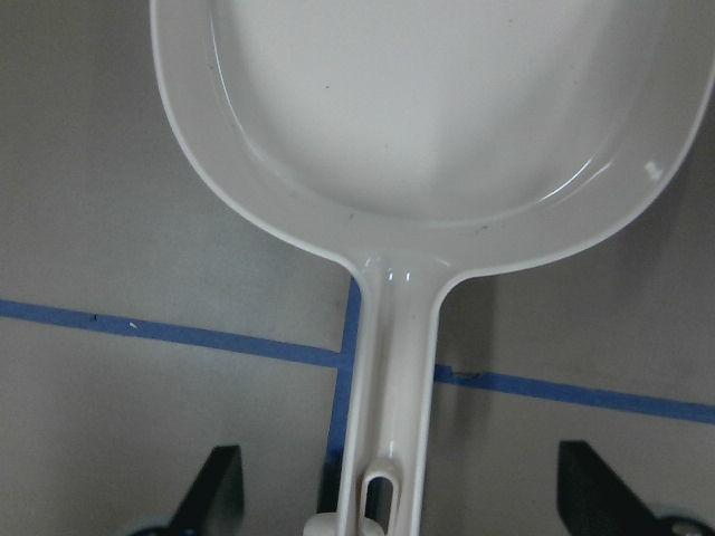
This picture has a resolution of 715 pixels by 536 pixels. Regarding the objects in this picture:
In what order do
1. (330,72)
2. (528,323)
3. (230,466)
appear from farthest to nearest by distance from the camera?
(528,323) > (330,72) > (230,466)

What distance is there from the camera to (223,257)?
26.7 cm

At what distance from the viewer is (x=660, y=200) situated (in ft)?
0.815

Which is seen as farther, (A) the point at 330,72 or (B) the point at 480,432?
(B) the point at 480,432

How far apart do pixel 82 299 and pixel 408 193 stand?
0.181m

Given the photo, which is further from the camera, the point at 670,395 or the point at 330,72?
the point at 670,395

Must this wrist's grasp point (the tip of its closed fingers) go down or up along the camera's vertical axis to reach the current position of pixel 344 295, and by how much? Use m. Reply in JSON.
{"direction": "up", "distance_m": 0.045}

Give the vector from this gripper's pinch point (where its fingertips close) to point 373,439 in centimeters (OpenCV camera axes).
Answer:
(-0.7, 0.7, 3.8)

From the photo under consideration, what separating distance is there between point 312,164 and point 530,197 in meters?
0.106

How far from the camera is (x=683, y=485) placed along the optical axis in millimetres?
274

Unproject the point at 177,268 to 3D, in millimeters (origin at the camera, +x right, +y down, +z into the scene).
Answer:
(-94, -1, 269)

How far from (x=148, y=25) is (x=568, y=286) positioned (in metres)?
0.242

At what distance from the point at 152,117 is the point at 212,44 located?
5.1 centimetres

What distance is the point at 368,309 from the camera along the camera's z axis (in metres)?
0.193

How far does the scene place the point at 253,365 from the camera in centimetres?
27.6

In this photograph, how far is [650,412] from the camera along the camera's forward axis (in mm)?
268

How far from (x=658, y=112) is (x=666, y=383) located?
139 mm

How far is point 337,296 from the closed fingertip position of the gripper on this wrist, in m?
0.117

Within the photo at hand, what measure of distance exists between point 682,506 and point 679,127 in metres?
0.204

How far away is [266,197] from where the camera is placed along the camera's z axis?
22.6cm

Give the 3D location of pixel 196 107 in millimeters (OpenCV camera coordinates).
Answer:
(-68, -68, 216)

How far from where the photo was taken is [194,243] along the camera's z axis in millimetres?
266

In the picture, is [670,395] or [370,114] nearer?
[370,114]

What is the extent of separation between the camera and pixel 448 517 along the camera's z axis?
0.285 metres

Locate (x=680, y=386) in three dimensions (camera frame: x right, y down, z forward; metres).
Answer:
(0.165, 0.060, 0.264)

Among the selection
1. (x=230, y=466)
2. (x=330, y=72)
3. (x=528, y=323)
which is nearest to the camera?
(x=230, y=466)

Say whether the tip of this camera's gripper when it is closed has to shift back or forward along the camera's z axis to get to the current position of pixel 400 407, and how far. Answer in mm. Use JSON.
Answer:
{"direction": "forward", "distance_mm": 38}
